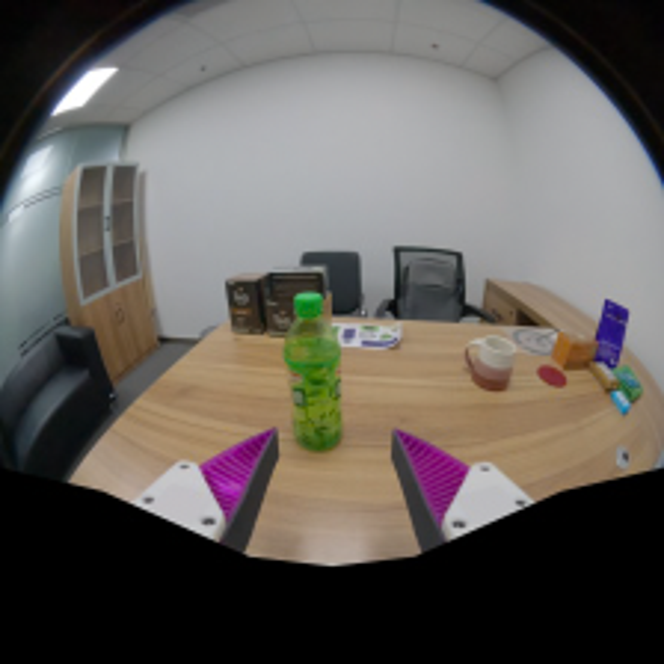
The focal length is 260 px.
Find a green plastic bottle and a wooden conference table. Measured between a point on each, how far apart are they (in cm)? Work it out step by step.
Green plastic bottle: pixel (312, 377), depth ≈ 26.9 cm
Wooden conference table: pixel (357, 490), depth ≈ 25.8 cm
Difference across the image ≈ 14.4 cm
Depth difference = 26.9 - 25.8 = 1.1 cm
Total distance = sqrt(difference across the image^2 + depth difference^2) = sqrt(14.4^2 + 1.1^2) = 14.4 cm
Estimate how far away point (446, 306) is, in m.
1.20
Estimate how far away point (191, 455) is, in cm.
29.3
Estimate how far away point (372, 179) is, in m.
1.50
